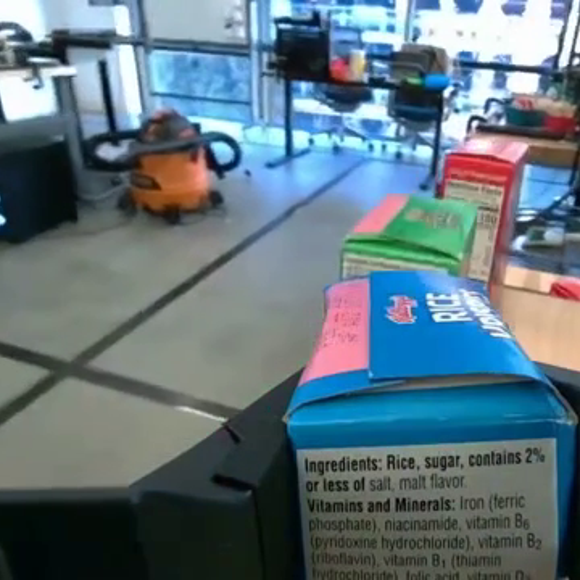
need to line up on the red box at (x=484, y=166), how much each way 6.0 centimeters right, 2.1 centimeters up
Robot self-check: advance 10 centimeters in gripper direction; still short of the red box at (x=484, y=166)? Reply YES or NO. YES
